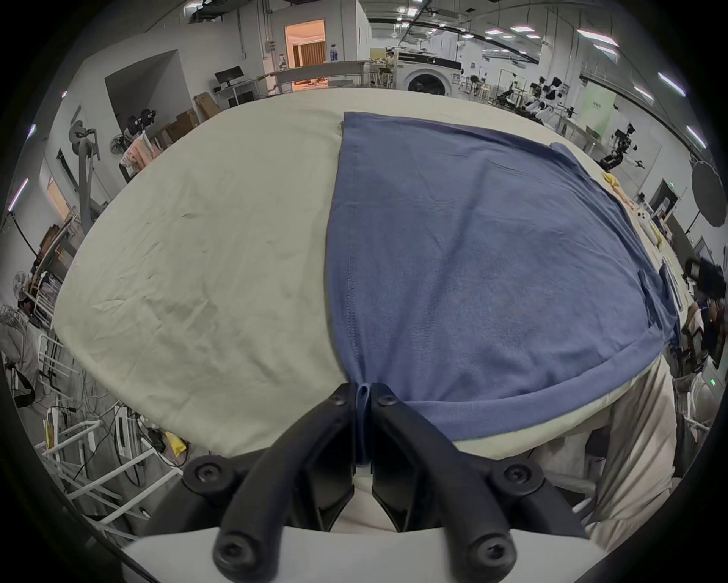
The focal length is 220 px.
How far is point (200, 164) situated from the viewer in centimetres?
26.1

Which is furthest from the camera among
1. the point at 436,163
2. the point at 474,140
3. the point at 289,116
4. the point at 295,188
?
the point at 289,116

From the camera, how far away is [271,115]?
14.81 inches

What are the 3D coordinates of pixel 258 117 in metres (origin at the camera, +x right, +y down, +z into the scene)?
(-0.270, -0.445, 0.385)

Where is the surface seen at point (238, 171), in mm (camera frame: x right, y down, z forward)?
(-169, -162, 228)

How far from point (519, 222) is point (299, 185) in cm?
26.3

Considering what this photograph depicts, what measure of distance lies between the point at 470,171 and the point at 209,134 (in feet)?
2.085

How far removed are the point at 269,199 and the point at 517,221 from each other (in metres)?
0.289

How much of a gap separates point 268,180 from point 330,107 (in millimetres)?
349

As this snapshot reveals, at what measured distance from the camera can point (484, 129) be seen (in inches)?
11.67

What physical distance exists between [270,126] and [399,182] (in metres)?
0.324

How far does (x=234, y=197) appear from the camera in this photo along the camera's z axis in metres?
0.199

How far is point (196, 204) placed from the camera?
0.196 m

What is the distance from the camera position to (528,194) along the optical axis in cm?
23.2

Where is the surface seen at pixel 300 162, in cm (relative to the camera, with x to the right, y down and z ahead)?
(-8.0, -16.1, 22.9)

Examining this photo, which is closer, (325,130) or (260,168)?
(260,168)

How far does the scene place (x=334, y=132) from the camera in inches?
11.06

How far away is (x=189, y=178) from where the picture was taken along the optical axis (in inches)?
9.29

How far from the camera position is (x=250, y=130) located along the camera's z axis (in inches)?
12.70

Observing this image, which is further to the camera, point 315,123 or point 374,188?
point 315,123

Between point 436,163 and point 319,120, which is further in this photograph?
point 319,120

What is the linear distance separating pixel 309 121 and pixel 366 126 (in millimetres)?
130

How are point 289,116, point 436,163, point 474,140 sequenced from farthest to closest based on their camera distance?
point 289,116 → point 474,140 → point 436,163
